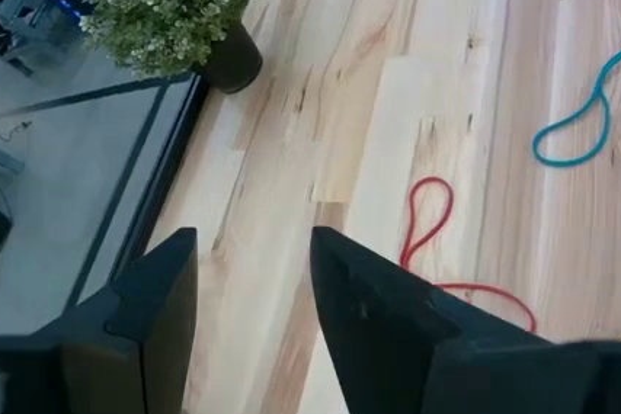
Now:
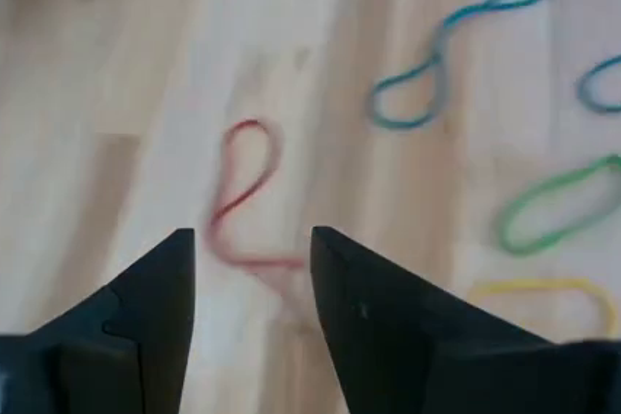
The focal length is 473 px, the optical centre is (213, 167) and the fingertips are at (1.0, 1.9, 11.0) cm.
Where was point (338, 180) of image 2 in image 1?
[508, 217]
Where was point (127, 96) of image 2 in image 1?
[333, 174]
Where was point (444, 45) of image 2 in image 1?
[607, 86]
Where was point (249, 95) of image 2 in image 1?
[426, 159]
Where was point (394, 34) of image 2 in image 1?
[553, 87]
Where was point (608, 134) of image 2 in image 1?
out of view
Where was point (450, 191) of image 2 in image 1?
out of view
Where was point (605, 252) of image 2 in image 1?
out of view
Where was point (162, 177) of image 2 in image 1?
[362, 230]
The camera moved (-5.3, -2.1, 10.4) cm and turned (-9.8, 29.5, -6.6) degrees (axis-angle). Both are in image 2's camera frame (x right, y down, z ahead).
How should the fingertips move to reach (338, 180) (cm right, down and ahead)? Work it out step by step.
Match in image 1: (508, 217)
Lens distortion: small
Corrected for the turn = (508, 217) rotated by (9.8, -29.5, 6.6) degrees = (230, 148)
Parallax in x = 230 - 338 = -108 px
Pixels from centre = 230 - 213 = 17 px
Depth = (focal length · move right - pixels from centre · move ahead) / parallax = (473 · (-5.3) - 17 · 10.4) / (-108) = (-2506.9 - 176.8) / (-108) = -2683.7 / (-108) = 24.8 cm
Right of the camera = (x - centre x) · depth / focal length = (338 - 213) · 24.8 / 473 = 6.6 cm
Down from the camera = (y - centre y) · depth / focal length = (180 - 167) · 24.8 / 473 = 0.7 cm
From the fingertips = (right, down, depth) - fingertips = (6.6, 0.7, 24.8) - (1.0, 1.9, 11.0) = (5.6, -1.2, 13.8) cm
Between the fingers? no
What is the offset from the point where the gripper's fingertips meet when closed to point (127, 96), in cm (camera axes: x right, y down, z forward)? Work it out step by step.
Match in image 1: (333, 174)
Lens distortion: small
Corrected for the turn = (333, 174) rotated by (9.8, -29.5, 6.6) degrees = (87, 90)
Parallax in x = 87 - 127 = -40 px
Pixels from centre = 87 - 213 = -126 px
Depth = (focal length · move right - pixels from centre · move ahead) / parallax = (473 · (-5.3) - (-126) · 10.4) / (-40) = (-2506.9 - (-1310.4)) / (-40) = -1196.5 / (-40) = 29.9 cm
Right of the camera = (x - centre x) · depth / focal length = (127 - 213) · 29.9 / 473 = -5.4 cm
Down from the camera = (y - centre y) · depth / focal length = (96 - 167) · 29.9 / 473 = -4.5 cm
From the fingertips = (right, down, depth) - fingertips = (-5.4, -4.5, 29.9) - (1.0, 1.9, 11.0) = (-6.4, -6.4, 18.9) cm
Between the fingers? no
